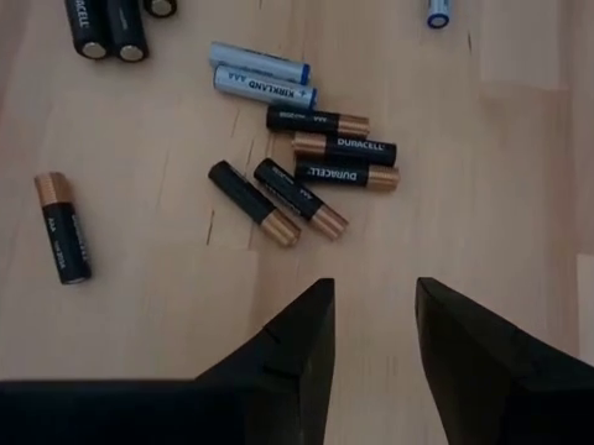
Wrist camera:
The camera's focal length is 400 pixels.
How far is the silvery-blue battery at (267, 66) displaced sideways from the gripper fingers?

Roughly 1.5 in to the left for the silvery-blue battery at (267, 66).

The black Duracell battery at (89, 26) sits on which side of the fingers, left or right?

For the black Duracell battery at (89, 26), it's left.

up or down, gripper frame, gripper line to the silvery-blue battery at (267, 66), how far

Offset is 2.4 in up.

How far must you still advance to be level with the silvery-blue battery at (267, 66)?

About 3.3 in along the axis.

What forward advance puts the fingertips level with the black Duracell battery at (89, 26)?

Around 3.1 in forward.

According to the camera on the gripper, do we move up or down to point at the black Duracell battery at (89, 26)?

Needs to go up.

